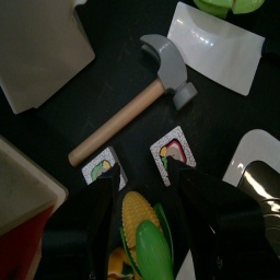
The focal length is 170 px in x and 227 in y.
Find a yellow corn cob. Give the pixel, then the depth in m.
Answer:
[137,217], 0.176 m

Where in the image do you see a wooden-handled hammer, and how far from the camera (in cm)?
(153, 93), 19.5 cm

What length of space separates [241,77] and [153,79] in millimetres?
100

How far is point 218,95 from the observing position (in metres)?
0.199

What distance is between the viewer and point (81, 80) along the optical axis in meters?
0.220

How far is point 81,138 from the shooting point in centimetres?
22.0

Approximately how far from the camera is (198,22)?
20.0cm

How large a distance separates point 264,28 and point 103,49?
0.189 m

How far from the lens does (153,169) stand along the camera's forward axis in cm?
20.8

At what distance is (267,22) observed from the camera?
19.3 cm

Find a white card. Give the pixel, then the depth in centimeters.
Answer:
[213,44], 19.8 centimeters

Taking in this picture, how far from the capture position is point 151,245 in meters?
0.164

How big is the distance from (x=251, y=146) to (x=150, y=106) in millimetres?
110

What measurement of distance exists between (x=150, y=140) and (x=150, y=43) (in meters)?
0.084

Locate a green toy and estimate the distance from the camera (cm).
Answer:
[153,254], 16.4 cm

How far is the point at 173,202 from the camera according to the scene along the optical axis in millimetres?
205

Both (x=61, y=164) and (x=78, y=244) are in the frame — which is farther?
(x=61, y=164)

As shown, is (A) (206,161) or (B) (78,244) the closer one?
(B) (78,244)

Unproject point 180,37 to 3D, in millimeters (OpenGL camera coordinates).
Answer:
(48, 92, -203)

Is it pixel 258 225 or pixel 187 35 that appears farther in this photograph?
pixel 187 35

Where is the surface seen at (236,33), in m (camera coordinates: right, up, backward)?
(0.110, 0.093, -0.194)
